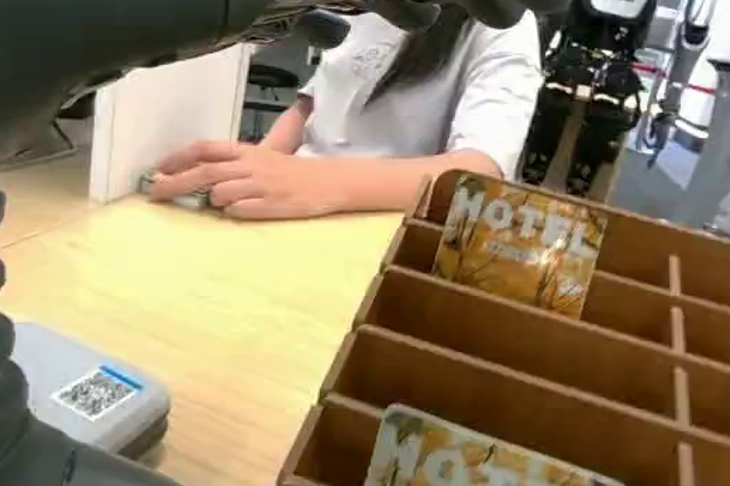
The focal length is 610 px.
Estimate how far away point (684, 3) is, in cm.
184.5
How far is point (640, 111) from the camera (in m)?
1.981
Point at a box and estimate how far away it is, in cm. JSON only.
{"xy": [688, 385], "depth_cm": 18.9}
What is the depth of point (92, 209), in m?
0.446
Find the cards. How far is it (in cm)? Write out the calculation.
Position in the image: (519, 241)
Endpoints: (445, 222), (594, 265)
Apparent size = √((594 − 445)² + (265 − 222)²) = 155 px
True size ≈ 5.4 cm
Distance = focal length × true size / apparent size = 610 × 5.4 / 155 = 21.3 cm
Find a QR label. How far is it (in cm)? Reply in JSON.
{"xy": [90, 397], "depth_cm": 23.0}
